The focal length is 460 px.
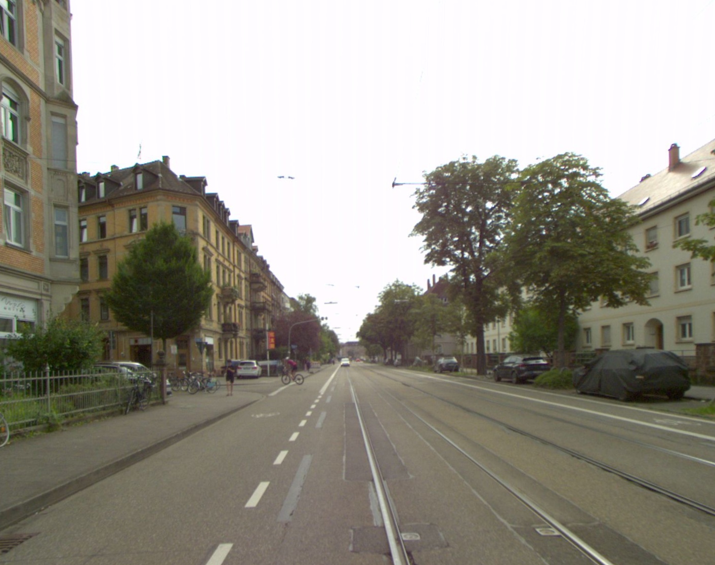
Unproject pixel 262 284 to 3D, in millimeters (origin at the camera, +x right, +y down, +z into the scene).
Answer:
(-12631, 550, 62018)

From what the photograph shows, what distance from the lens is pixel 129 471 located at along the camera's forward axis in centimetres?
701

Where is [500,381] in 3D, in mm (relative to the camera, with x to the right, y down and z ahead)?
(8288, 5777, 26315)

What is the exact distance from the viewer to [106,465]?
6948mm

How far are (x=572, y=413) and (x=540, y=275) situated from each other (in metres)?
9.83

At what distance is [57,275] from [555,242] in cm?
2103

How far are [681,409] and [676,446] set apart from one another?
6563 millimetres

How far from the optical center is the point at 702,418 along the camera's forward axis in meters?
11.3

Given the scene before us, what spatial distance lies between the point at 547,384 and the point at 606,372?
5.18 metres

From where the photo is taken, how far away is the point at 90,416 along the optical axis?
10873 millimetres

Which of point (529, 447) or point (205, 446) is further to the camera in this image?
point (205, 446)

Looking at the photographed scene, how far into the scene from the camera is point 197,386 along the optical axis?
21.7 m

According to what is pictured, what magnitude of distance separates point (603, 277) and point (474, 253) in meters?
13.6

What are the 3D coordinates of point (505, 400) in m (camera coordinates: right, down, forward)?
(5.31, 4.26, 16.15)

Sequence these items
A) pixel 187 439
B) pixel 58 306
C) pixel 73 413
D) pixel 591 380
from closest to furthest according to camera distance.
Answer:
pixel 187 439, pixel 73 413, pixel 591 380, pixel 58 306

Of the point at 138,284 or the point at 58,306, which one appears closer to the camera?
the point at 58,306

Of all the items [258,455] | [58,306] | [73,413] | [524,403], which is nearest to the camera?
[258,455]

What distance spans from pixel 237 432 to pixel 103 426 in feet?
10.9

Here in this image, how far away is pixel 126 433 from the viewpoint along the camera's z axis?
32.3ft

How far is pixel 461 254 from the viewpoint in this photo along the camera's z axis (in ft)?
113

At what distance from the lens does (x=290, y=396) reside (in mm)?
20323

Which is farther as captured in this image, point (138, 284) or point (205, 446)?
point (138, 284)

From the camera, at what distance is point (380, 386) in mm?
24857
